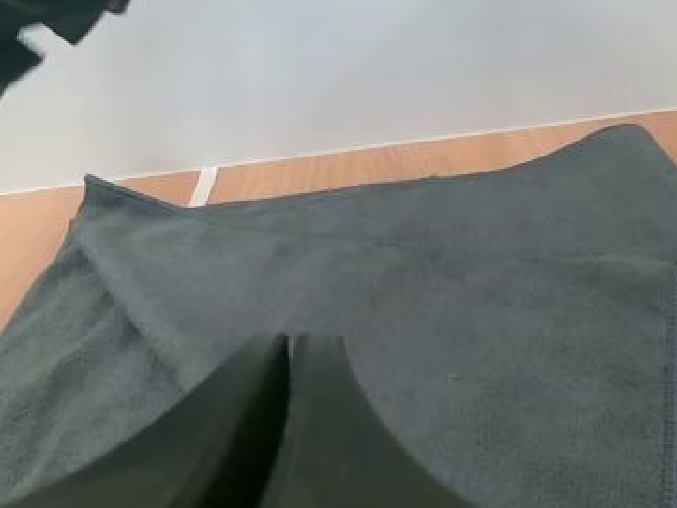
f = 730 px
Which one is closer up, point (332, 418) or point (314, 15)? point (332, 418)
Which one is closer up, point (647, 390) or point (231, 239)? point (647, 390)
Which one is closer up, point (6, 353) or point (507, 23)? point (6, 353)
